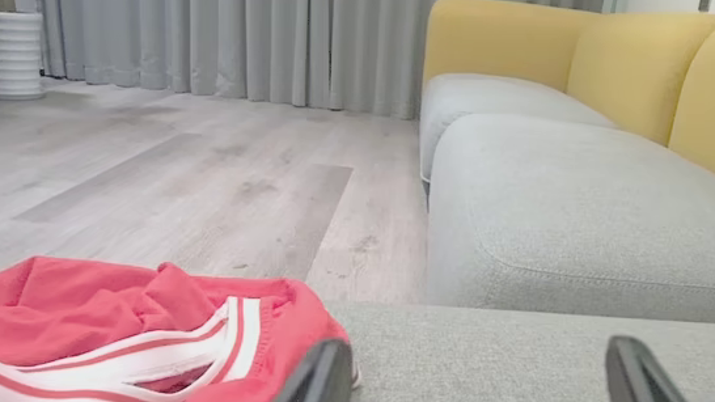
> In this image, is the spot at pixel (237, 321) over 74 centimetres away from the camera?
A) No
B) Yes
A
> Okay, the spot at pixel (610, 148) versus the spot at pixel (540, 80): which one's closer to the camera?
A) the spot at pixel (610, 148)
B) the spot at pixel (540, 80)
A
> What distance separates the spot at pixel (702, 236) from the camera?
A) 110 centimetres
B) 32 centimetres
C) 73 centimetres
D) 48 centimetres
C
